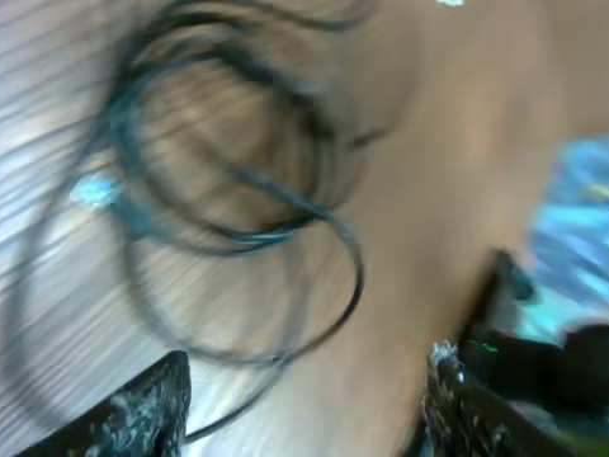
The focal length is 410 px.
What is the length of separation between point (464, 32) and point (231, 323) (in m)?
0.428

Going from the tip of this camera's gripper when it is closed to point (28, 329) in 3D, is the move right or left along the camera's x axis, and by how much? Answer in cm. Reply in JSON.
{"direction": "left", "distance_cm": 12.1}

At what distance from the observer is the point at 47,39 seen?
0.615 ft

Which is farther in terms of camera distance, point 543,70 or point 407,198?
point 543,70

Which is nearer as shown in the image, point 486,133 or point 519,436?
point 519,436

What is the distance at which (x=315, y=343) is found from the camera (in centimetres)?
29.5

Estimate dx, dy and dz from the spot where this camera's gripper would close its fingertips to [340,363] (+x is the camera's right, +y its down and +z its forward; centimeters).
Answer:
(2.6, 6.9, 21.7)

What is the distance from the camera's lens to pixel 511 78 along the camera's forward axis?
0.564 meters

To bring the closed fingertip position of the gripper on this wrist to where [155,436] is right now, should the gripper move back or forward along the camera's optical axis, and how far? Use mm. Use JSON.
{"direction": "back", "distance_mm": 18}

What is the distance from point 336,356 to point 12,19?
0.273 meters

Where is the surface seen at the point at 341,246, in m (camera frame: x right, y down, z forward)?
(0.029, 0.014, 0.317)

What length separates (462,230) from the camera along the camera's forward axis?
450mm

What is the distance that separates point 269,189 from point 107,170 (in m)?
0.100

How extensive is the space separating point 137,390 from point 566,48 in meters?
0.831

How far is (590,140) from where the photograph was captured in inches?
29.32

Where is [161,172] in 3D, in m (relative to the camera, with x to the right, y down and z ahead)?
(-0.076, -0.030, 0.222)

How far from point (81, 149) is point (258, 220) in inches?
4.20

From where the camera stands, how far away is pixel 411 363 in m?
0.377

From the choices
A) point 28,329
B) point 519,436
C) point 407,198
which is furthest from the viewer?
point 407,198

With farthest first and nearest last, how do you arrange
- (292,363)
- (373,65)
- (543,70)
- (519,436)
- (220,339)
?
1. (543,70)
2. (373,65)
3. (292,363)
4. (220,339)
5. (519,436)

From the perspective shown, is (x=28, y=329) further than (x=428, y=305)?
No

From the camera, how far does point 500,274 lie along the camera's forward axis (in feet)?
1.566

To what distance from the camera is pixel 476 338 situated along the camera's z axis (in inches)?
16.15

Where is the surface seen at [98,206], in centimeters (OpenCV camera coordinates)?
(-9.9, -1.1, 20.0)

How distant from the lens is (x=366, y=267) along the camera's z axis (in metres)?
0.335

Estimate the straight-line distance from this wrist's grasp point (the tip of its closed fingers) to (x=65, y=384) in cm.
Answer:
14.9

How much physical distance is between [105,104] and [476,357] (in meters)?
0.368
